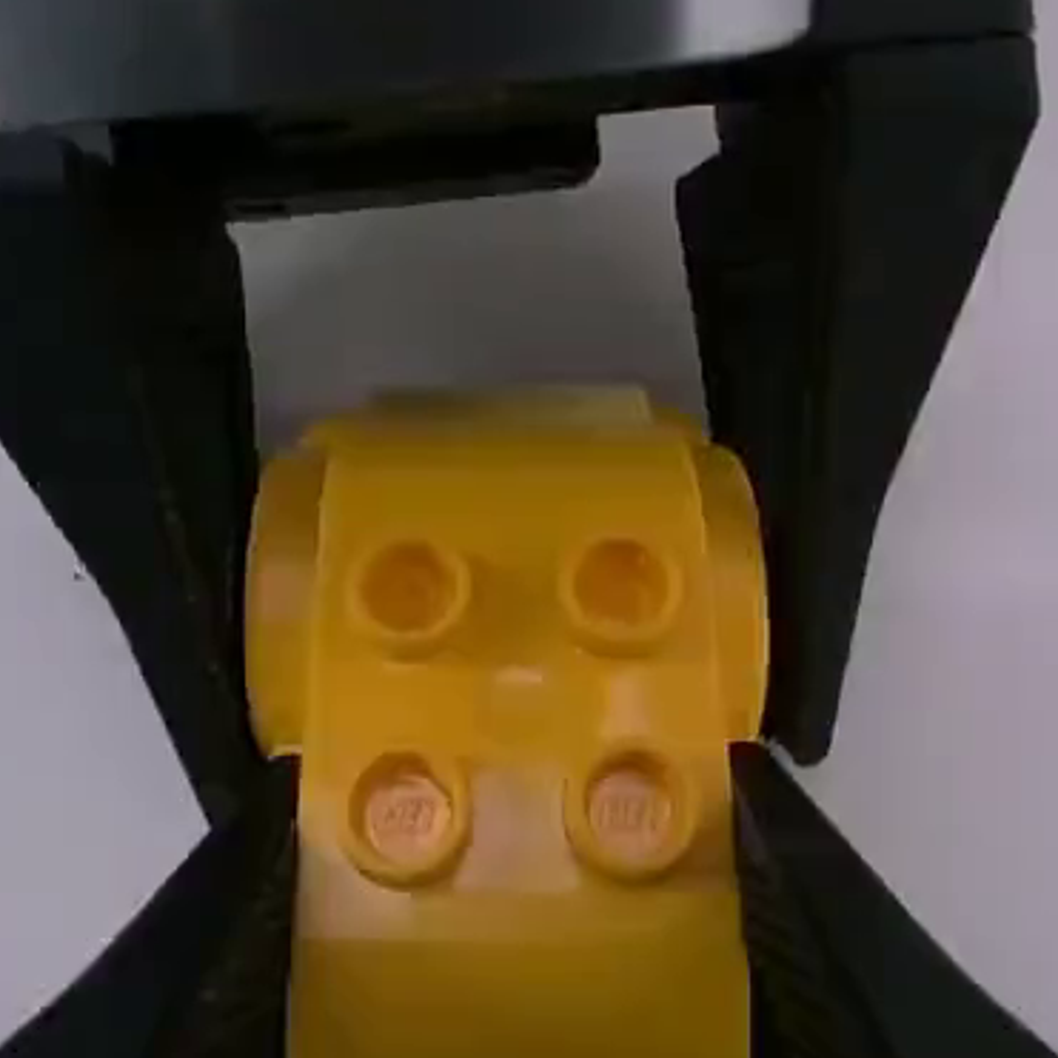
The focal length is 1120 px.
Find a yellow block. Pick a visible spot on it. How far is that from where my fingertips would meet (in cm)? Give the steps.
Where the fingertips would meet: pixel (530, 814), depth ≈ 9.5 cm
Yellow block: pixel (509, 591), depth ≈ 8.9 cm
Forward = object depth − fingertip depth = 8.9 − 9.5 = -0.6 cm
Right of the fingertips ≈ -0.2 cm
Down from the fingertips ≈ -2.0 cm
Total distance = √(forward² + right² + down²) = √((-0.6)² + (-0.2)² + (-2.0)²) = 2.1 cm
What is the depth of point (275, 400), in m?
0.16
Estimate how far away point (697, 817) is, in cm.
8.0
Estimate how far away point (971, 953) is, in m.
0.13
